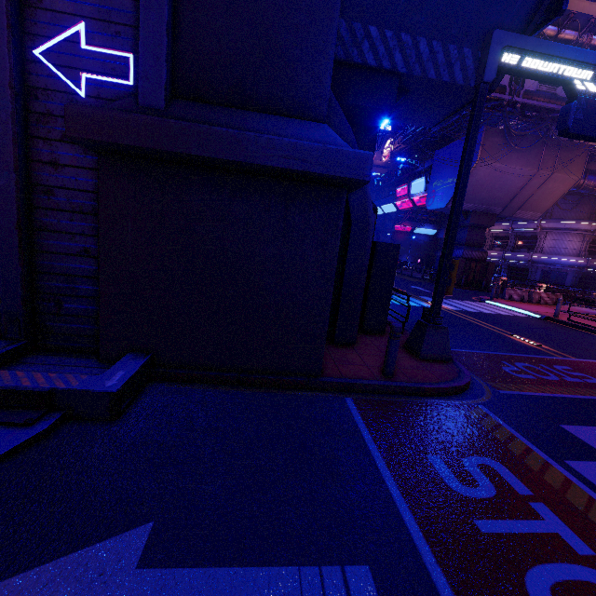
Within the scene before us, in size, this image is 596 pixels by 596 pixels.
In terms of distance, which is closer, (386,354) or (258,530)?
(258,530)

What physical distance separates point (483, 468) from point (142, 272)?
576 centimetres

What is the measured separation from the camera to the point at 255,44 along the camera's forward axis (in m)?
4.80

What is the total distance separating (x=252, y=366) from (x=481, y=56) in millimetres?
8152

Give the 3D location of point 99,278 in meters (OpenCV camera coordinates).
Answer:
(-3.24, -0.31, 4.86)

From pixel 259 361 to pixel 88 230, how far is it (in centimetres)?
367

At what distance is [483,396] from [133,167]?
25.0ft

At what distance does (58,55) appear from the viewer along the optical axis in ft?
14.8

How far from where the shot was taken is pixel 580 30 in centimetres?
2008

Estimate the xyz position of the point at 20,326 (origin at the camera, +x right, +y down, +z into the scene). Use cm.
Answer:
(-466, 48, 501)

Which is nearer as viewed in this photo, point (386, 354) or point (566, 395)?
point (386, 354)

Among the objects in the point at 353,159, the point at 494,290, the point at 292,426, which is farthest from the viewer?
the point at 494,290

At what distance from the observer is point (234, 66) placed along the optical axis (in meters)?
4.83

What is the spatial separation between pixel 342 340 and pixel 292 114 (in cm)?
499

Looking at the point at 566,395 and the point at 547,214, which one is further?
the point at 547,214

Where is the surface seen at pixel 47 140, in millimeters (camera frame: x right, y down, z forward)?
(-3949, -2493, 4707)

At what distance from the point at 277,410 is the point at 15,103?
604cm

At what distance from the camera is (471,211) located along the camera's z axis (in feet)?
96.6

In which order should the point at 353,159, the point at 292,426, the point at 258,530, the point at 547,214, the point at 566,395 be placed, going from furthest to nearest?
the point at 547,214 → the point at 566,395 → the point at 353,159 → the point at 292,426 → the point at 258,530

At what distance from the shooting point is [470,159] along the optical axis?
6742mm

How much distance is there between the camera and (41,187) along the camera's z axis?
190 inches

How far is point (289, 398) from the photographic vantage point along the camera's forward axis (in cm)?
509

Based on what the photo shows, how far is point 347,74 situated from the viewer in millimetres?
7988
